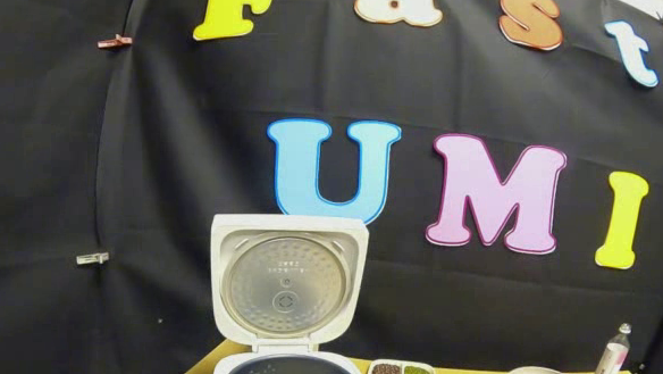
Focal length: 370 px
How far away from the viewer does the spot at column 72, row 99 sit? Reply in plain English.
About 30.5 inches from the camera.
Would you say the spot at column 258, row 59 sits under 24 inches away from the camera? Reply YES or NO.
NO
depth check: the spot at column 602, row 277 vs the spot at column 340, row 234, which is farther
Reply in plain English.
The more distant is the spot at column 602, row 277.
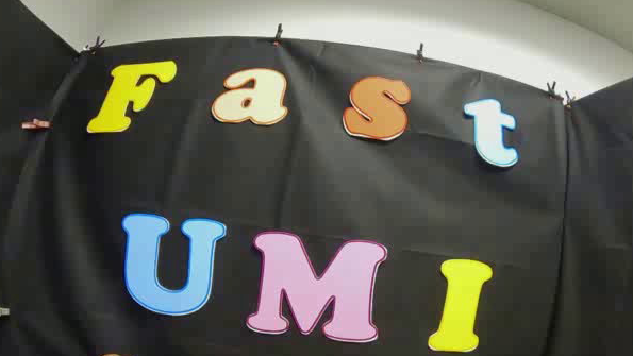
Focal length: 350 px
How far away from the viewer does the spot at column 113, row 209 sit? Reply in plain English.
About 35.4 inches from the camera.
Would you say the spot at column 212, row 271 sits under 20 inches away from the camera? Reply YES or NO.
NO
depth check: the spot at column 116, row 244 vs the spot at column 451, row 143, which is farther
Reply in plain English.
The more distant is the spot at column 451, row 143.
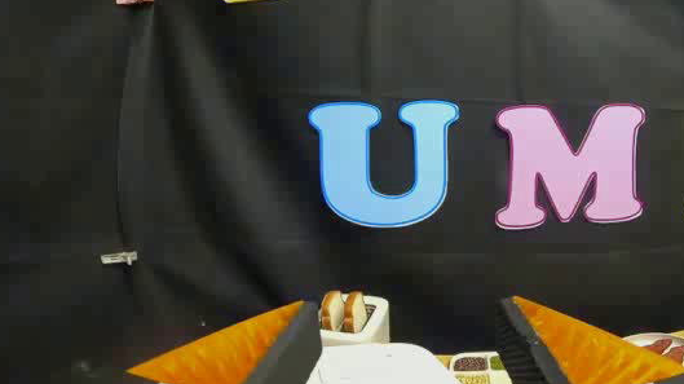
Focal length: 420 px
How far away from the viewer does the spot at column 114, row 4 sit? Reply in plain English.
About 33.0 inches from the camera.
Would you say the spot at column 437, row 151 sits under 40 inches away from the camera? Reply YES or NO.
YES
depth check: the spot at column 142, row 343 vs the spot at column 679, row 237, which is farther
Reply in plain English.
The more distant is the spot at column 142, row 343.
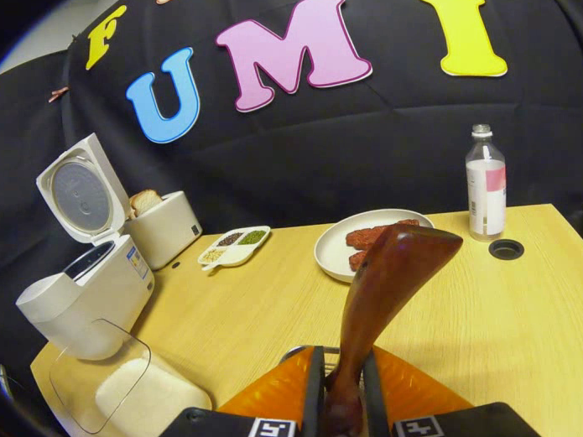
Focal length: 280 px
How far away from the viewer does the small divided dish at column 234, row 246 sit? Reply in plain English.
About 24.1 inches from the camera.
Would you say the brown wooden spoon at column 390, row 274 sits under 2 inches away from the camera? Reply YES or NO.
NO
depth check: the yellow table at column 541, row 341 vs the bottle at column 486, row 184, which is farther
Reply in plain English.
The more distant is the bottle.
